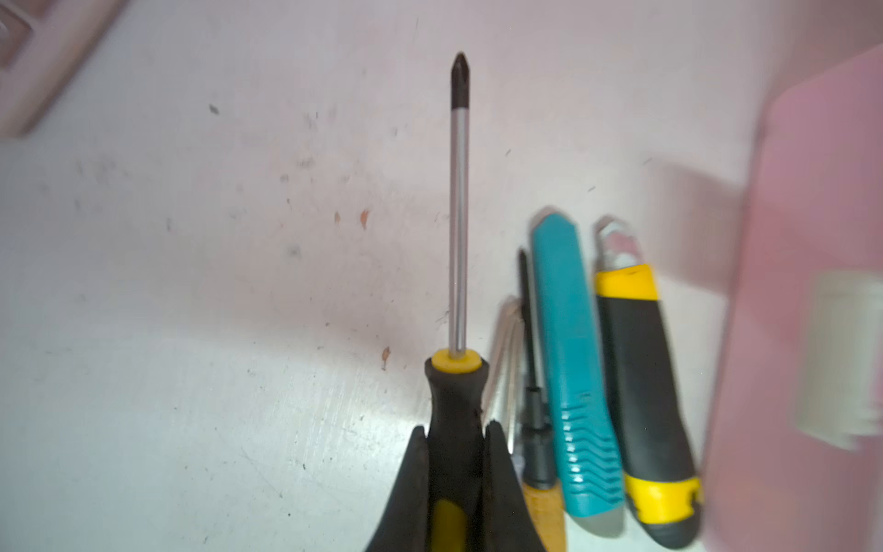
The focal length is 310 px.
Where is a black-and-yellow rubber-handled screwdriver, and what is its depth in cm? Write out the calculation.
Position in the image: (663, 487)
Opposite edges: (608, 390), (673, 375)
Apparent span = sqrt((673 - 608)^2 + (390 - 375)^2) = 67 px
Real span: about 3.4 cm
Depth = focal length * real span / apparent span = 310 * 3.4 / 67 = 15.7 cm
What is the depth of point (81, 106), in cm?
13.0
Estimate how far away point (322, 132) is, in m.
0.144
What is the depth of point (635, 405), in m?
0.156
